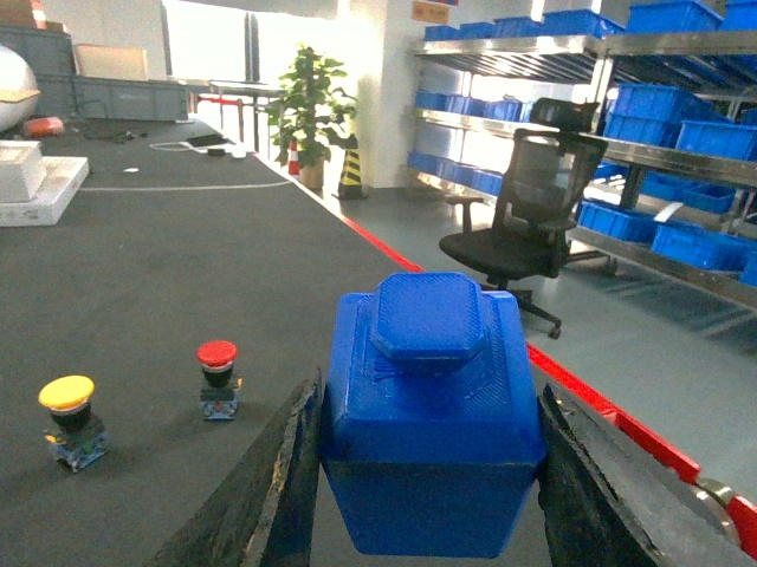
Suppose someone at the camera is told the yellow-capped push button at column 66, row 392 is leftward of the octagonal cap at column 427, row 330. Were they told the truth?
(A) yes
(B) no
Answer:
A
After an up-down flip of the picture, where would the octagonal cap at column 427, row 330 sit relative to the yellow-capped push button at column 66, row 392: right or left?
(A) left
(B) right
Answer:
B
